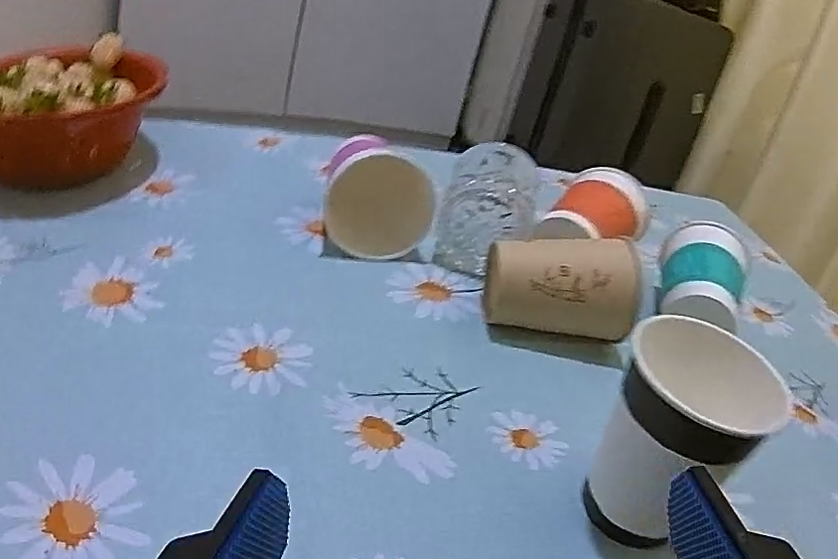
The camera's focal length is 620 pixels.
If the brown paper cup @ (548,285) were nudged slightly to the left in the image, would the gap between it and the teal-banded cup @ (703,258) in the photo shrink? no
If this photo were cropped to just its right half, would most of the brown paper cup @ (548,285) survive the crop? yes
